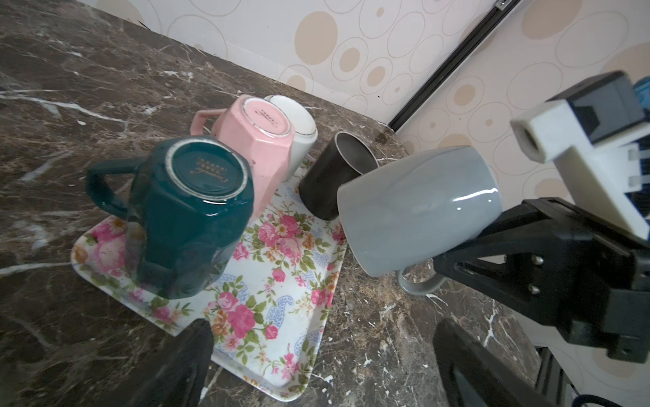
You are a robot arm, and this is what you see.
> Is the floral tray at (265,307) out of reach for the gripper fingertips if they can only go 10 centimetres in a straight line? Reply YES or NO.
YES
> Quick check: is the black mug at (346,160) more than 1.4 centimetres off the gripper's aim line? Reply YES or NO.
YES
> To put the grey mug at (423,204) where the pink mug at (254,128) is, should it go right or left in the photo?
left
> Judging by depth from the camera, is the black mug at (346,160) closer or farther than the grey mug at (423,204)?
farther
